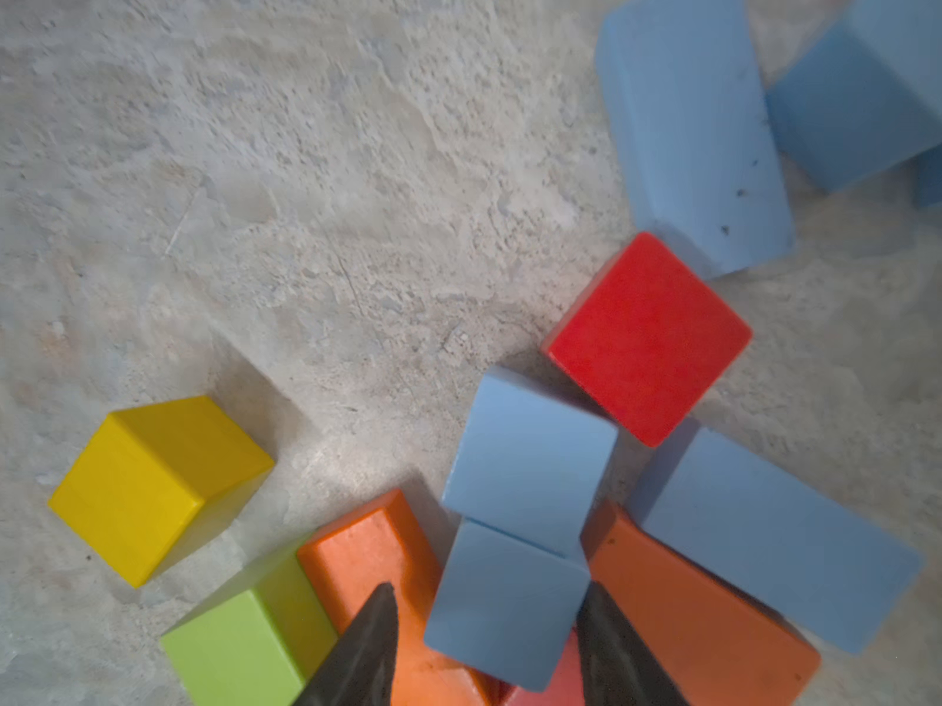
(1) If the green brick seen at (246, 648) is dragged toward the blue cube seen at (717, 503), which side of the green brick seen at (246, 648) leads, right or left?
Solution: right
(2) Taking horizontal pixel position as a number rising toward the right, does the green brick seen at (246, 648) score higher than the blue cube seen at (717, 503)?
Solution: no
